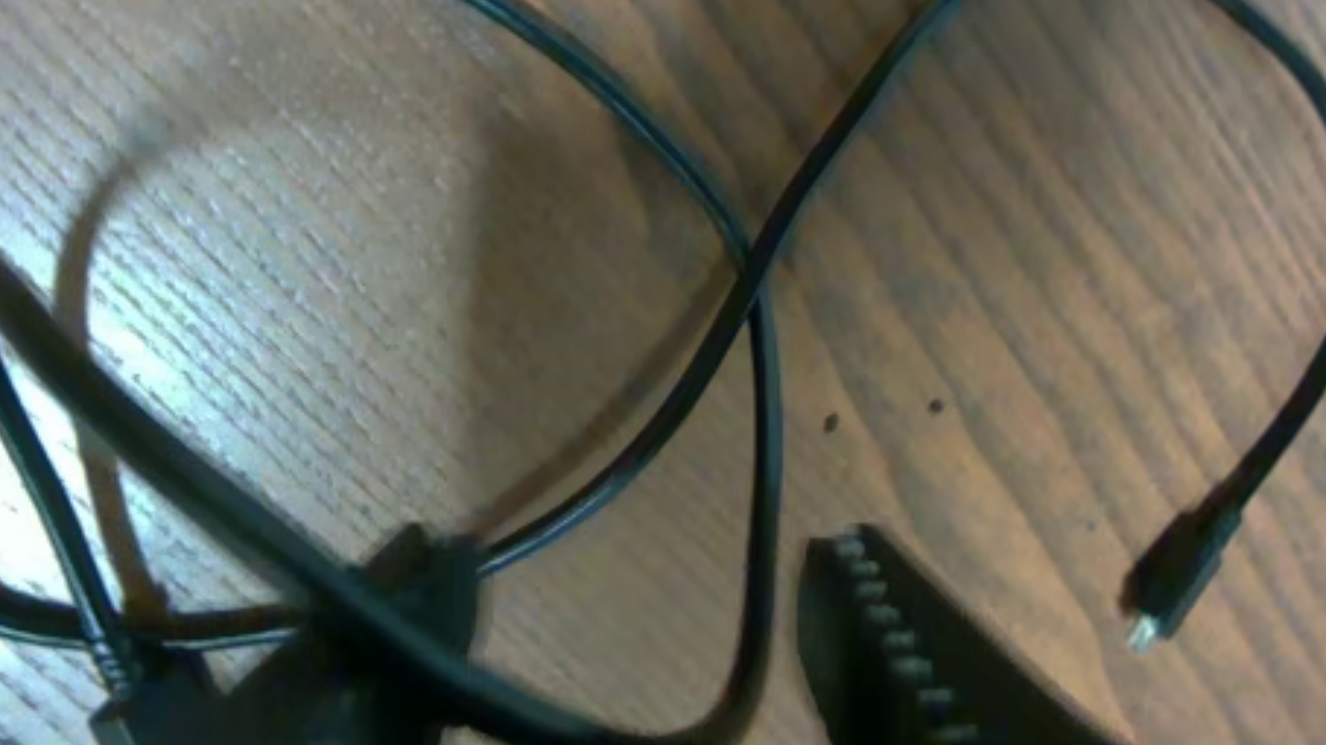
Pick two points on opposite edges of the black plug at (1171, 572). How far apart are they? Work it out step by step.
Real size ≈ 3.5 cm
Opposite edges: (1128, 637), (1219, 504)
Apparent size = √((1219 − 1128)² + (637 − 504)²) = 161 px
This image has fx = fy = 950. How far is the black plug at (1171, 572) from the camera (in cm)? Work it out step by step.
Depth = focal length × real size / apparent size = 950 × 3.5 / 161 = 20.7 cm
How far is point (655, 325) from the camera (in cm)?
16.7
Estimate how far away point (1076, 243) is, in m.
0.187
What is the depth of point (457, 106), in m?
0.155
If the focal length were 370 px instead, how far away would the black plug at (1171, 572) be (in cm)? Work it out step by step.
Depth = focal length × real size / apparent size = 370 × 3.5 / 161 = 8.0 cm
